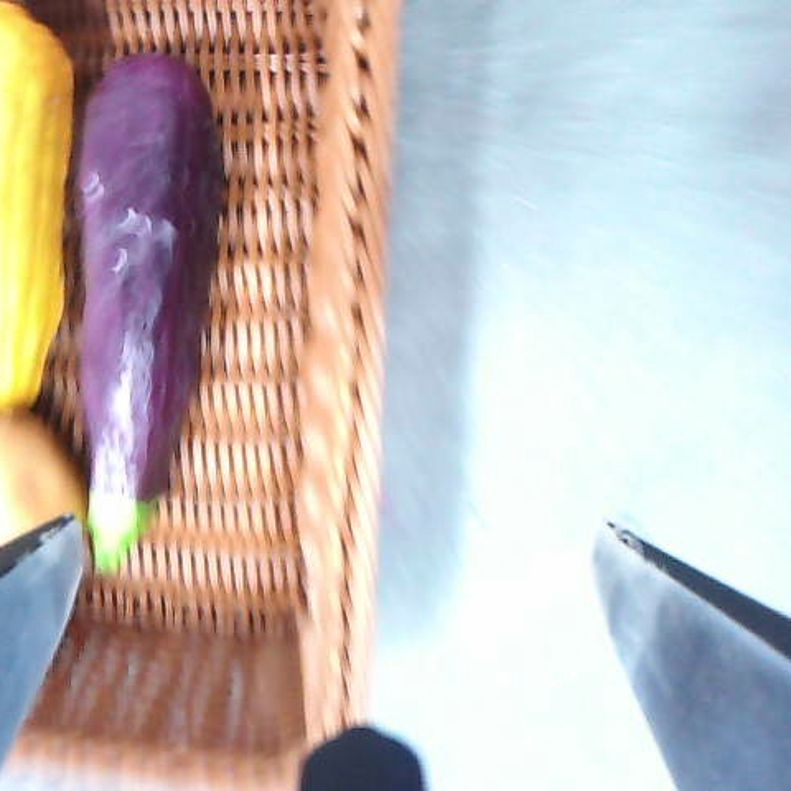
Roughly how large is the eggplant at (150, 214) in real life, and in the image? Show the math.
Actual span ≈ 13.5 cm
Endpoints: (150, 55), (150, 501)
Apparent span = 501 − 55 = 446 px
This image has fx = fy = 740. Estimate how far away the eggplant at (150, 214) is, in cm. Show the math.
Distance = focal length × actual span / apparent span = 740 × 13.5 / 446 = 22.4 cm
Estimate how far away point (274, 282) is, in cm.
25.4
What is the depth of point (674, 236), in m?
0.237
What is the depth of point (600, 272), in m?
0.243
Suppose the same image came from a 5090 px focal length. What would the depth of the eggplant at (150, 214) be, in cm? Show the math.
Distance = focal length × actual span / apparent span = 5090 × 13.5 / 446 = 154.1 cm
